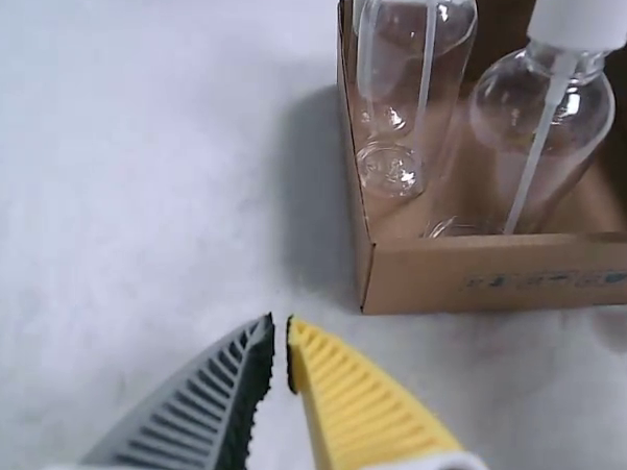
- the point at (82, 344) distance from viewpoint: 255 mm.
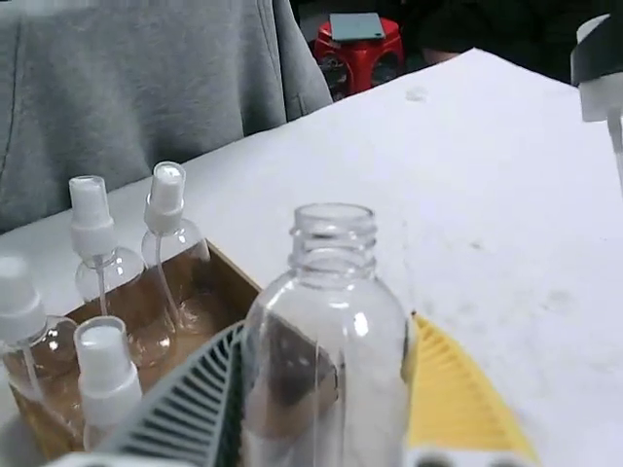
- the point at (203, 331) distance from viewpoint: 368 mm.
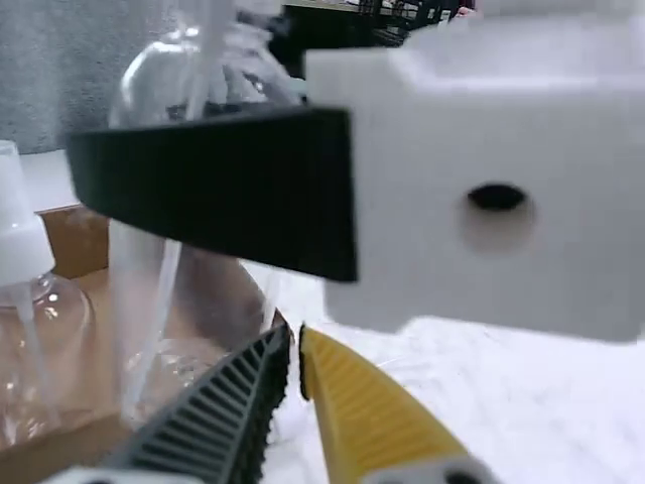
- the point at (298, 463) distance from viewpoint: 219 mm.
